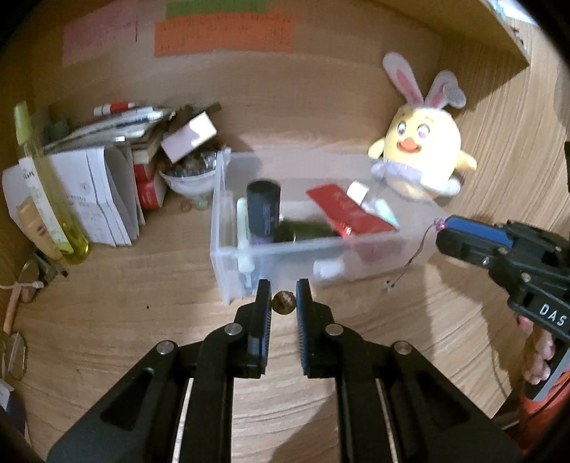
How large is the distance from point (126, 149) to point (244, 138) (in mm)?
198

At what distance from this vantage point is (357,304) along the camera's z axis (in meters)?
0.214

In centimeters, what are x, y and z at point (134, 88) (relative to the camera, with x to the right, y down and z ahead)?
(-22.9, -21.7, 22.8)

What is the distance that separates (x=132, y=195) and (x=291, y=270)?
21.5cm

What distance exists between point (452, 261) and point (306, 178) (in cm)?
25.8

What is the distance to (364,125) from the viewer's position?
0.382m

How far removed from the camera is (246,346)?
7.4 cm

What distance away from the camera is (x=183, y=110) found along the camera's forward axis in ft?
0.777

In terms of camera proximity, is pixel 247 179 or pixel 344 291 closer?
pixel 344 291

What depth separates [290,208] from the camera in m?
0.317

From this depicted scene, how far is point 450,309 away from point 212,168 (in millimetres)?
355

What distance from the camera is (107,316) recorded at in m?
0.164

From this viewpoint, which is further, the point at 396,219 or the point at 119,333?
the point at 396,219

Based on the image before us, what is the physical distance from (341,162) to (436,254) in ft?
0.651

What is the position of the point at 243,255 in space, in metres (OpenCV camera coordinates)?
(-0.029, 0.017, 0.154)

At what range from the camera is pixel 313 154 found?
0.282 meters

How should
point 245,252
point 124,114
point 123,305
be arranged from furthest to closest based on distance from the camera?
1. point 124,114
2. point 123,305
3. point 245,252

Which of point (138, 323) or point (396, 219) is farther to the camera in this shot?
point (396, 219)

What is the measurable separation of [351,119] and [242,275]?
35.1 centimetres

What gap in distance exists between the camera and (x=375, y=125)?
38.5 centimetres

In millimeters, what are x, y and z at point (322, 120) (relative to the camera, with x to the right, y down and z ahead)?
(67, -197, 359)

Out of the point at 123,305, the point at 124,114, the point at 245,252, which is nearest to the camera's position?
the point at 245,252

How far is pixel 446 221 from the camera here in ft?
0.438
